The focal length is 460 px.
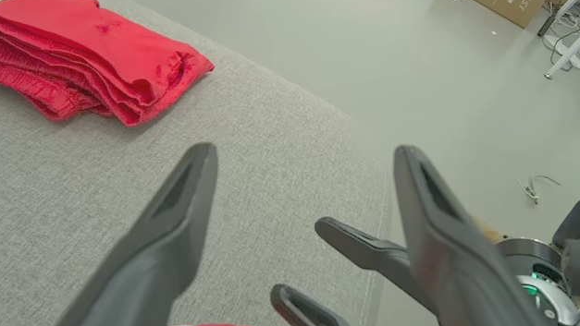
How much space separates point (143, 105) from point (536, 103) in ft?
6.62

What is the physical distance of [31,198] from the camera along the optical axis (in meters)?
0.28

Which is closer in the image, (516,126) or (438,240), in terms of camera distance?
(438,240)

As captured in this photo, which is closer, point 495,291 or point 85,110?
point 495,291

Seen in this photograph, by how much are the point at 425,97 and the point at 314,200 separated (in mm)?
1375

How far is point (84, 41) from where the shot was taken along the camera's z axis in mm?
324

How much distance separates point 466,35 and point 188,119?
2209 mm

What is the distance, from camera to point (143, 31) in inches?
16.79

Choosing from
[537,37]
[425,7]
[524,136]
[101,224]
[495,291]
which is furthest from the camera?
[537,37]

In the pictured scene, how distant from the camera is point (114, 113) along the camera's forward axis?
0.33 metres

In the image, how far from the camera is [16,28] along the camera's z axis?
0.992 ft

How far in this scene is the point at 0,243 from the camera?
0.825 feet

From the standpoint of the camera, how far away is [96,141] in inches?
12.93

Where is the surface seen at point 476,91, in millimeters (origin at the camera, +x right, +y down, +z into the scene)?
(778, -299, 1835)

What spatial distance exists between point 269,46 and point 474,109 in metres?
0.82

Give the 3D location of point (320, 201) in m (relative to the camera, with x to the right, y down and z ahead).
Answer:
(0.028, 0.033, 0.395)

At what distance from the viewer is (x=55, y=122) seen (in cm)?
32.7

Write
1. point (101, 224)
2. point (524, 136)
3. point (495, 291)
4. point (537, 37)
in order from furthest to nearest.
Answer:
point (537, 37) → point (524, 136) → point (101, 224) → point (495, 291)

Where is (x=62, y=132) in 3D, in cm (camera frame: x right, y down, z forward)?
(-16.4, -2.3, 32.2)

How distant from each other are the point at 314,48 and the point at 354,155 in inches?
49.13

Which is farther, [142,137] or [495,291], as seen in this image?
[142,137]

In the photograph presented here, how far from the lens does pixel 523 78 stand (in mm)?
2114
